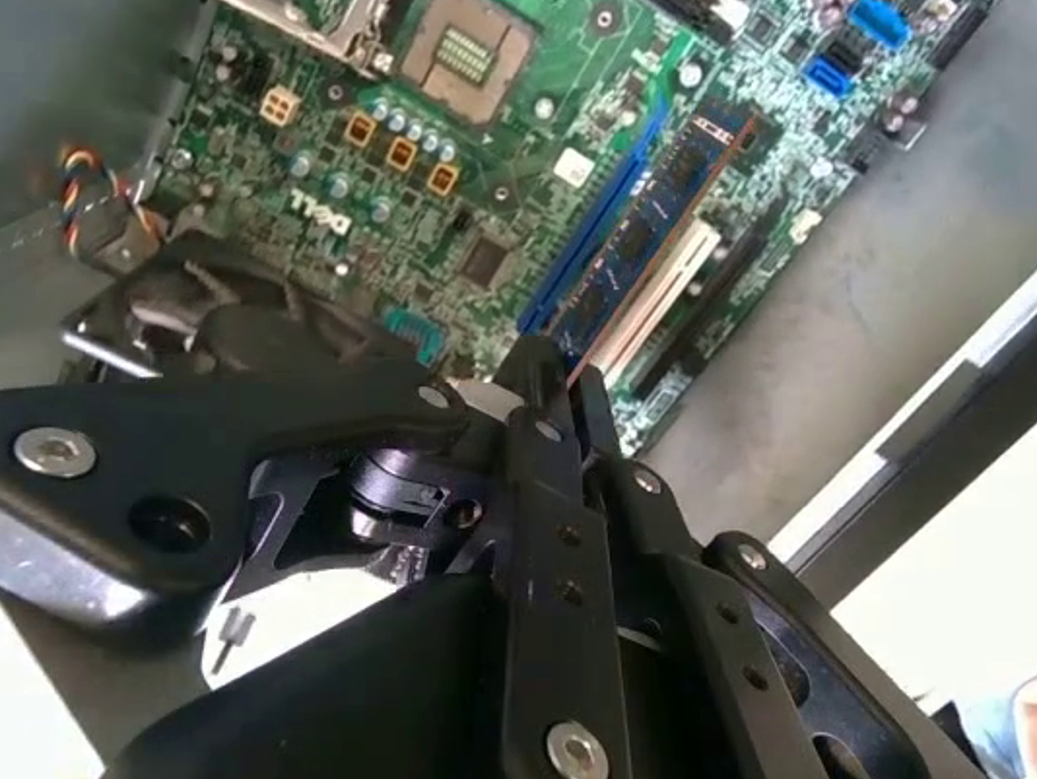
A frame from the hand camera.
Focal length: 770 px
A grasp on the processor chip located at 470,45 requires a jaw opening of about 40 millimeters.
